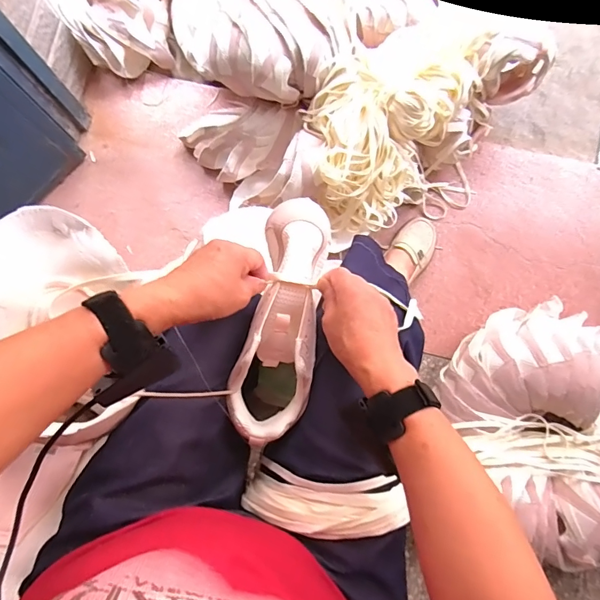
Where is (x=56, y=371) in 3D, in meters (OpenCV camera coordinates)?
(-0.155, 0.045, 0.266)

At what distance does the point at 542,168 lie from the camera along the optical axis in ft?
3.105

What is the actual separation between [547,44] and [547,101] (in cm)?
31.8

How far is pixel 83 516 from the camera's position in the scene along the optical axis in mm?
383

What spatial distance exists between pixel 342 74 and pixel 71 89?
0.626 metres

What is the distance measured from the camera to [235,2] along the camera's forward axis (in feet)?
2.462

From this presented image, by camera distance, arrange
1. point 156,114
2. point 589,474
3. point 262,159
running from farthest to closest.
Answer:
point 156,114 → point 262,159 → point 589,474

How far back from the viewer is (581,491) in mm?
678

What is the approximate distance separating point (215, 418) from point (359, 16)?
0.784 m

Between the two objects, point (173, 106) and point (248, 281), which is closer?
point (248, 281)

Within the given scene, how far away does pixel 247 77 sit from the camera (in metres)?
0.759

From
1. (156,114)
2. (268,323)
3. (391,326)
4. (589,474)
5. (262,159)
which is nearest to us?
(391,326)

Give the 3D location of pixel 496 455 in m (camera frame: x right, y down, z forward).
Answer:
(0.332, 0.263, 0.705)

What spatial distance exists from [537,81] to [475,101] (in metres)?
0.108

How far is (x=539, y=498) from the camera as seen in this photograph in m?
0.700

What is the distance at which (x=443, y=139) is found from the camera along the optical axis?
82.1cm

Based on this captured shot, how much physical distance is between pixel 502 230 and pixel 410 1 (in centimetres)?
49.0

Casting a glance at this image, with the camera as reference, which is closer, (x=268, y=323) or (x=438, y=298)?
(x=268, y=323)

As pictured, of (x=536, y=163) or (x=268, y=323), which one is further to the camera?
(x=536, y=163)

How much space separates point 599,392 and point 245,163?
781 millimetres

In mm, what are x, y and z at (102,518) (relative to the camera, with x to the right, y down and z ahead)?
(-178, 197, 376)

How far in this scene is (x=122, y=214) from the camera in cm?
92.6

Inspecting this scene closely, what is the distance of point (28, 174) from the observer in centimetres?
87.1
